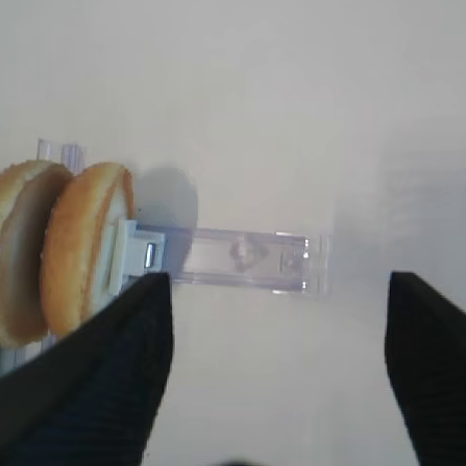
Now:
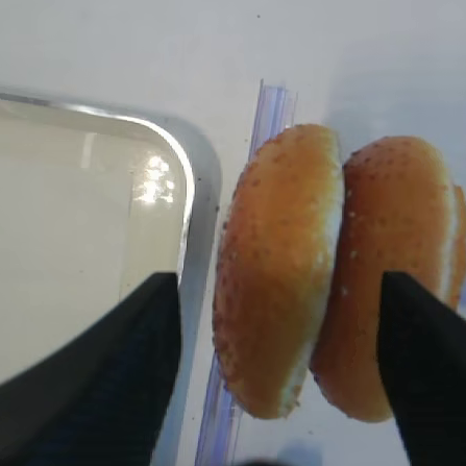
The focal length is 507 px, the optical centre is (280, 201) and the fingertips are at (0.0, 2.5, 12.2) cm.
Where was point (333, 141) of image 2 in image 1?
[35, 167]
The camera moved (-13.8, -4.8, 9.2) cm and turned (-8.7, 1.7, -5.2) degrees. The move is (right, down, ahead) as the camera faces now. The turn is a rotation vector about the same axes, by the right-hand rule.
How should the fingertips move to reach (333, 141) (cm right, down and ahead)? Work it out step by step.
In image 1: (35, 167)
Lens distortion: small
With the camera's turn undone = (35, 167) rotated by (8.7, -1.7, 5.2) degrees = (17, 63)
Disparity in x = 17 - 333 = -316 px
Pixels from centre = 17 - 280 = -263 px
Depth = (focal length · move right - pixels from centre · move ahead) / disparity = (507 · (-13.8) - (-263) · 9.2) / (-316) = (-6996.6 - (-2419.6)) / (-316) = -4577 / (-316) = 14.5 cm
Right of the camera = (x - centre x) · depth / focal length = (333 - 280) · 14.5 / 507 = 1.5 cm
Down from the camera = (y - centre y) · depth / focal length = (141 - 201) · 14.5 / 507 = -1.7 cm
From the fingertips = (right, down, depth) - fingertips = (1.5, -1.7, 14.5) - (0.0, 2.5, 12.2) = (1.5, -4.2, 2.3) cm
Between the fingers? no
